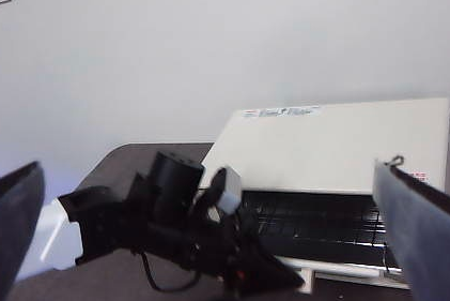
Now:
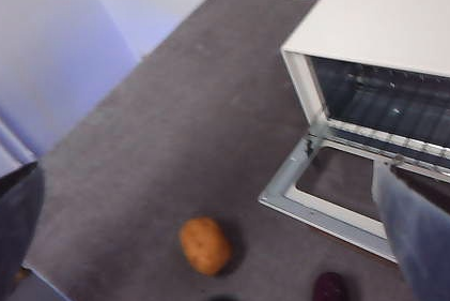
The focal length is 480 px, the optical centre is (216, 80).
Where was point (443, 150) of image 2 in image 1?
[340, 265]
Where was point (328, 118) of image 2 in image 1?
hidden
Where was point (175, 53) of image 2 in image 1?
hidden
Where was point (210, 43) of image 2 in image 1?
hidden
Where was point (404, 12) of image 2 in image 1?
[286, 144]
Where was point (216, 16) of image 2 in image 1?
[120, 169]
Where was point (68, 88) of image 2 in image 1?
out of view
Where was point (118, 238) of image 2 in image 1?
out of view
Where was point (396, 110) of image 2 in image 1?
[295, 235]
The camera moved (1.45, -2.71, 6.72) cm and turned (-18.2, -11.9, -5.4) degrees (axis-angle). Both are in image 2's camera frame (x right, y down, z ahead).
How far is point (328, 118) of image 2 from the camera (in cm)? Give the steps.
Match in image 1: hidden, so can't triangulate
Depth ≈ 74.4 cm
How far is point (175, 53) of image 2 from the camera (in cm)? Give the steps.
Match in image 1: hidden, so can't triangulate
Depth ≈ 112.9 cm
